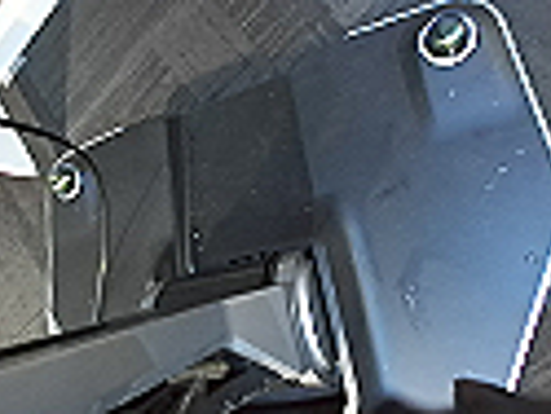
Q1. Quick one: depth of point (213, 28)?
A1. 80.9 centimetres

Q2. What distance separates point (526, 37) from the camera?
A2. 63.1 centimetres

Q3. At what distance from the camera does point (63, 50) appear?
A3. 94.7 centimetres

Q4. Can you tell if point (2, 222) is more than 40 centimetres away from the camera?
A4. yep

